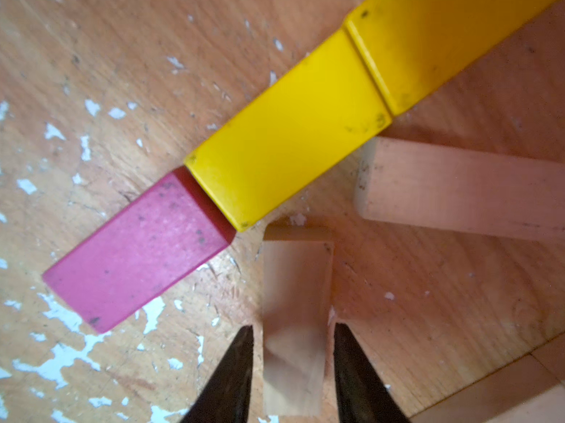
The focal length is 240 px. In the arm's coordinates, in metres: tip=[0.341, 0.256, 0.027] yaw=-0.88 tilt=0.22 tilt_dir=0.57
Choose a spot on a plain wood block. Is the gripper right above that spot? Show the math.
Plain wood block: pixel (296, 308)
Spot straight below the gripper: (296, 339)
Error right in the picture ≈ 0.000 m
Error up in the picture ≈ 0.018 m
Picture right, in the arm's axes = (cos(yaw), sin(yaw)) = (cos(-0.88), sin(-0.88)) = (0.637, -0.771)
Picture up, in the arm's axes = (-sin(yaw), cos(yaw)) = (0.771, 0.637)
Move = error right · picture right + error up · picture up = 0.000 · (0.637, -0.771) + 0.018 · (0.771, 0.637) = (0.014, 0.011) m
Target = tip + move = (0.341, 0.256) + (0.014, 0.011) = (0.355, 0.267) m
Distance to move = √(0.014² + 0.011²) = 0.018 m
Lined up (within 0.02 m)? 0.018 < 0.02, so yes
